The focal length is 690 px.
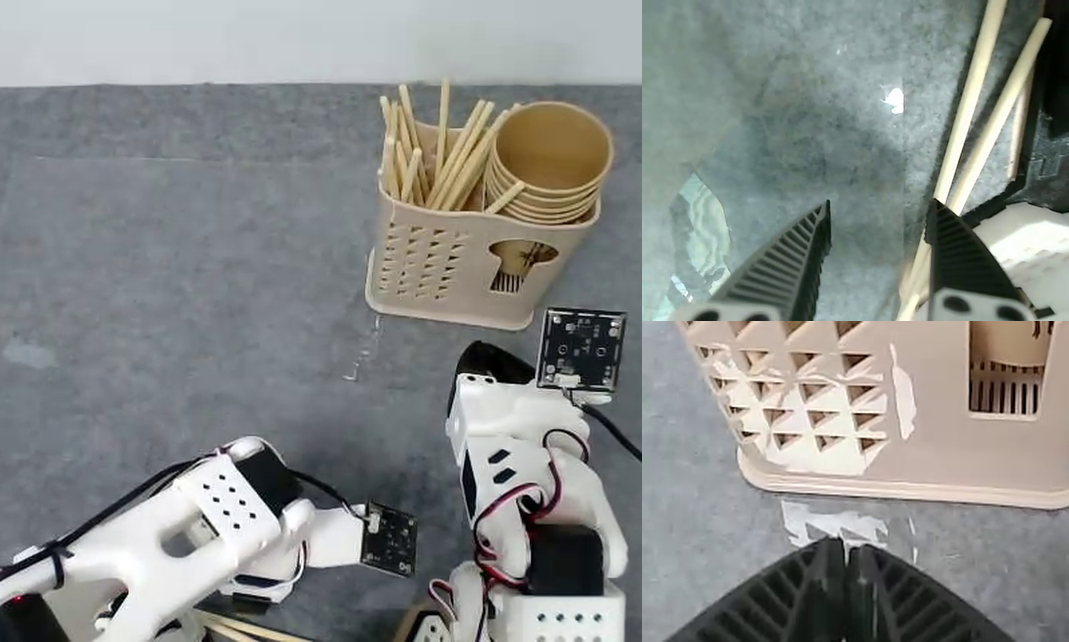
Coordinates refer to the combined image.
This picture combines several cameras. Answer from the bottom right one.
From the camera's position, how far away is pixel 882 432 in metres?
0.234

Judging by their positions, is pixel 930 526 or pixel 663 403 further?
pixel 663 403

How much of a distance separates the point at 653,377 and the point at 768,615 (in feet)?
0.762

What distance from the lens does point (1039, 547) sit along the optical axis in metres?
0.254

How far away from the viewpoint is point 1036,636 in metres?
0.238

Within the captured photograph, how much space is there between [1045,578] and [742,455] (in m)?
0.127

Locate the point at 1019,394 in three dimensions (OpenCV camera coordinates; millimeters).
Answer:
(51, -27, 210)

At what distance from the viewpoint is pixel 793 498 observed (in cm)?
27.7

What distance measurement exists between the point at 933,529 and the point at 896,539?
0.048ft

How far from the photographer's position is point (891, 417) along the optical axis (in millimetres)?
225

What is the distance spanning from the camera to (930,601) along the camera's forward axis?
0.368ft

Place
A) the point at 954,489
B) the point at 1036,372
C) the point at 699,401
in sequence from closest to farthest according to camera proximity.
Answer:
the point at 1036,372, the point at 954,489, the point at 699,401

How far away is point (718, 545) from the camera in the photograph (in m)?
0.271

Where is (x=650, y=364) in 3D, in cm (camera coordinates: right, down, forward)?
(-9.4, -5.4, 32.2)

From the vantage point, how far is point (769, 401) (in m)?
0.229

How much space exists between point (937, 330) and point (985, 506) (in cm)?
10.0
